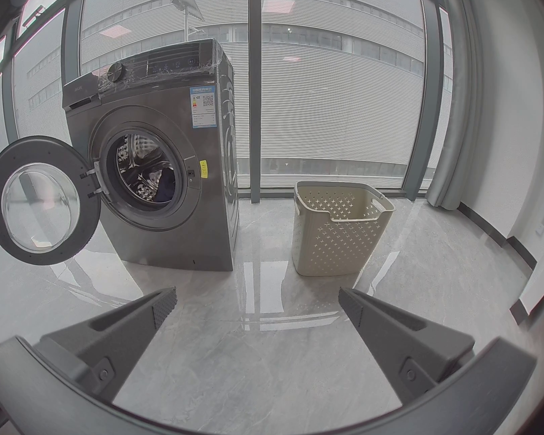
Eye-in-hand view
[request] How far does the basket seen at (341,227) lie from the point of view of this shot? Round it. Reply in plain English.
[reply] Roughly 0.60 meters.
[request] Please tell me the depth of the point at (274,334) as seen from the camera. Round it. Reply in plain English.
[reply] The depth is 0.55 meters.
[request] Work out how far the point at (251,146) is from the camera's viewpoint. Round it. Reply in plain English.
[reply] 1.05 meters or so.
